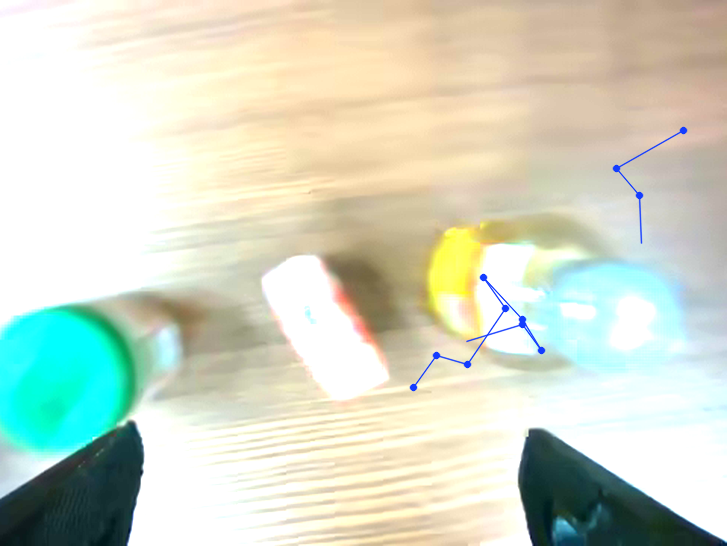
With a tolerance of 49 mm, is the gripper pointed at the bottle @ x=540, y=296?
No.
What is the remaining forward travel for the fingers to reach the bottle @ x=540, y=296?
63 mm.
